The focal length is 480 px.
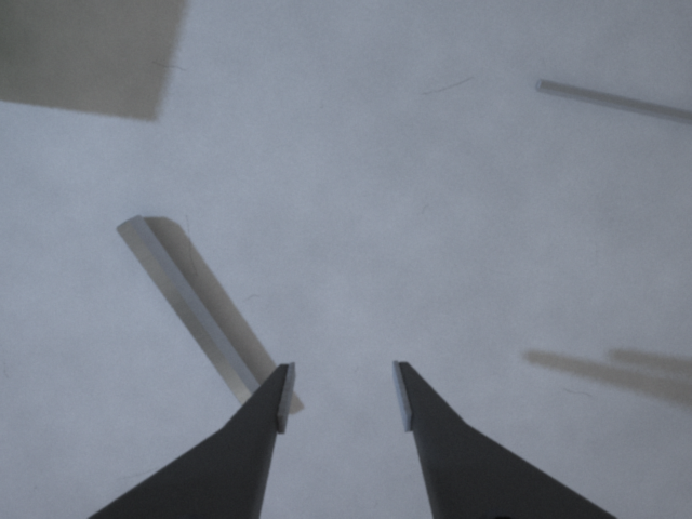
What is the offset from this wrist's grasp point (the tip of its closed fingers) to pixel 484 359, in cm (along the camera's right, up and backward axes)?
(4.7, -0.7, -4.5)

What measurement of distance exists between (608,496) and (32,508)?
0.676 feet

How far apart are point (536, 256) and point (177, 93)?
0.397 ft

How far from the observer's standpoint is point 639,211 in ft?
0.49

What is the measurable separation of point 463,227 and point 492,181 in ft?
0.05

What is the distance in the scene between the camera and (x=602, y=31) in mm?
138

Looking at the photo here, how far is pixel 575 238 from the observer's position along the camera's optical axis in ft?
0.49

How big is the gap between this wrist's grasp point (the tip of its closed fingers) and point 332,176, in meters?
0.06

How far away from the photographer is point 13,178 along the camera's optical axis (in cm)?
14.8

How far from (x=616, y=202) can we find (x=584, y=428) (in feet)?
0.25

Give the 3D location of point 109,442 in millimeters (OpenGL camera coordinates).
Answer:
(-82, -64, -167)

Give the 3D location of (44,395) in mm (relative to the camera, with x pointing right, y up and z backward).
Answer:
(-103, -46, -163)

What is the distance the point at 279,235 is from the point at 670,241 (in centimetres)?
12.3

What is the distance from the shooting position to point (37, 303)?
0.16 m

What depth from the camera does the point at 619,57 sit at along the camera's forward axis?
13.9cm

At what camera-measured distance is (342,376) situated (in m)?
0.16

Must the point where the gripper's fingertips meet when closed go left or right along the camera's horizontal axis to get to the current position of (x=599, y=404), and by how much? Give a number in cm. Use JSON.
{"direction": "right", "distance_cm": 8.6}

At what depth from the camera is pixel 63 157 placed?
0.481ft

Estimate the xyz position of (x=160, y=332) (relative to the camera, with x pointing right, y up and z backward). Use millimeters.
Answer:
(-61, -24, -158)

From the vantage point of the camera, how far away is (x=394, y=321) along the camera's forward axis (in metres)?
0.16

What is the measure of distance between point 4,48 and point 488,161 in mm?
147
